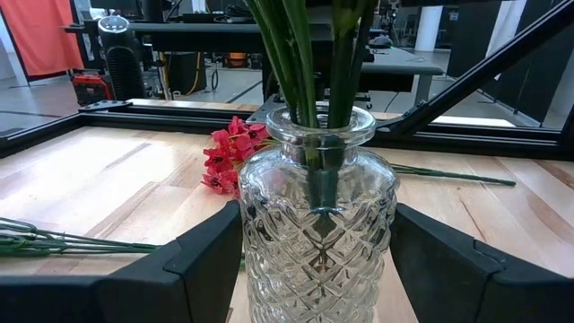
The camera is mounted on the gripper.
farther from camera (the point at 290,212 vs the point at 243,142): point at 243,142
nearer item, the point at 61,42 vs the point at 287,50: point at 287,50
farther from viewpoint the point at 520,73 vs the point at 464,309: point at 520,73
camera-to-point at 465,212 distance (centimetres): 27.1
direct distance the point at 290,212–the point at 61,42 (centimetres): 583.1
